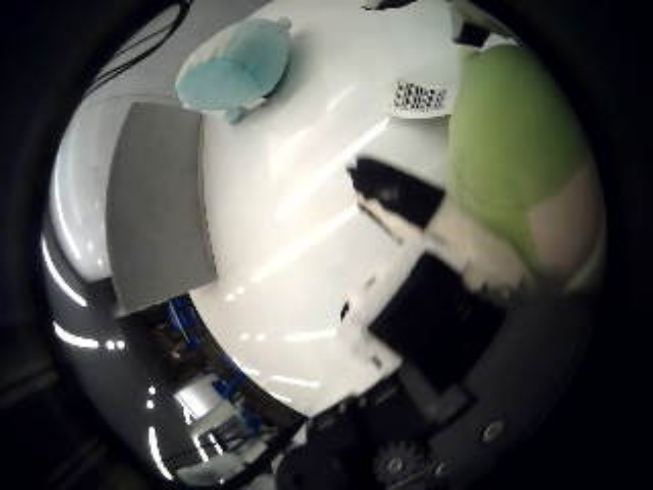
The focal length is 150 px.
[request] Let me know the depth of pixel (249, 295). Measure in millimetres.
[reply] about 179 millimetres
[request] Depth to pixel (319, 317), please. Measure in millimetres.
[reply] about 129 millimetres
[request] Give the depth of pixel (386, 117) relative to the camera. Measure in millimetres.
[reply] about 75 millimetres
[request] Going by depth from the camera, is pixel (215, 262) the nearer one relative to pixel (290, 158)?
[reply] no
[request] the depth at pixel (352, 207) (millimetres)?
[reply] about 98 millimetres
